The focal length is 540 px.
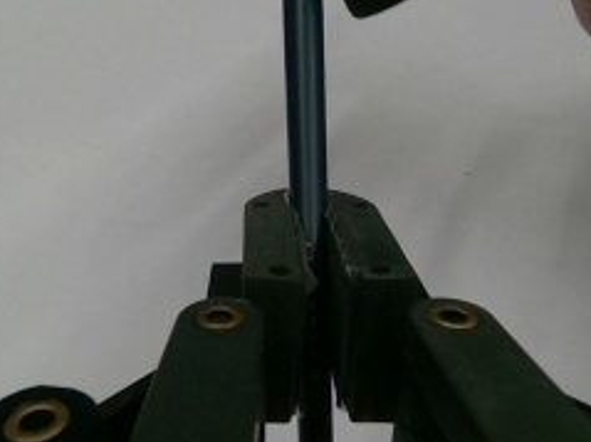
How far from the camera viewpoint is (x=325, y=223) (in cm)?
10.1

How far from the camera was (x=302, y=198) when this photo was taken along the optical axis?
0.103m

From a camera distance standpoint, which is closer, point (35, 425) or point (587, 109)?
point (35, 425)

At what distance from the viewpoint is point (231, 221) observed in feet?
0.691

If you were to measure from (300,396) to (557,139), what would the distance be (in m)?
0.245

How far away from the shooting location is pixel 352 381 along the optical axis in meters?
0.083

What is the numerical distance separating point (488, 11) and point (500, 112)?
0.147m

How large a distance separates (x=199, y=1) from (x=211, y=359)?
34.4cm

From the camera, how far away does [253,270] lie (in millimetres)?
82

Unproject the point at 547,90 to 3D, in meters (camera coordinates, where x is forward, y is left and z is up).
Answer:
(0.321, -0.146, 0.076)

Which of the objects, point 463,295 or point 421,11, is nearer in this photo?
point 463,295

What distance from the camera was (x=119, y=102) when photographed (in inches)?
10.33

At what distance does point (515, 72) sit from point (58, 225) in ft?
0.907

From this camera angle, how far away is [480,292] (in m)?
0.198

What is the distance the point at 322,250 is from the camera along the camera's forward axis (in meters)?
0.100

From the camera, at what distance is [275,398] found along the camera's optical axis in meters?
0.082

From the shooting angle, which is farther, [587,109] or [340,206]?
[587,109]

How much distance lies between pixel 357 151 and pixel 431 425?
0.626 ft

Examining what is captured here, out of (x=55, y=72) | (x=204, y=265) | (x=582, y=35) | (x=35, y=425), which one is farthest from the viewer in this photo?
(x=582, y=35)

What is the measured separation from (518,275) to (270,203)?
13.6 cm

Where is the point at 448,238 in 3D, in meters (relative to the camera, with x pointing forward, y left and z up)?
(0.218, -0.061, -0.007)

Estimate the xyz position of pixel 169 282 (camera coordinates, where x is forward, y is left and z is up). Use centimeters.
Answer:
(18.4, 4.4, -2.2)

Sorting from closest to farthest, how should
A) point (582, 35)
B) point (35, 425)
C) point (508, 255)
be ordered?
point (35, 425), point (508, 255), point (582, 35)
